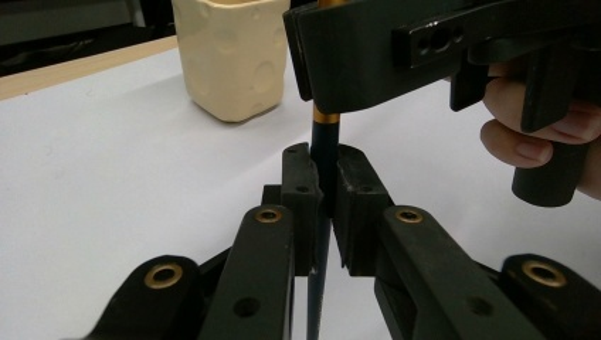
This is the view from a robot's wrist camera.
between the surface at (433, 142) and the dark blue handle at pixel (326, 139) which is further from camera
the surface at (433, 142)
between the surface at (343, 75) and the surface at (85, 131) which is further from camera
the surface at (85, 131)
between the surface at (226, 240) and the surface at (70, 36) which is further from camera
the surface at (70, 36)
between the surface at (366, 223) and the surface at (518, 189) which is further from camera
the surface at (518, 189)
I'm wondering how far the surface at (433, 142) is from the dark blue handle at pixel (326, 139). (in m)
0.255m
Find the real distance, not the image one, between the surface at (85, 131) and the surface at (226, 240). (in m)
0.180m
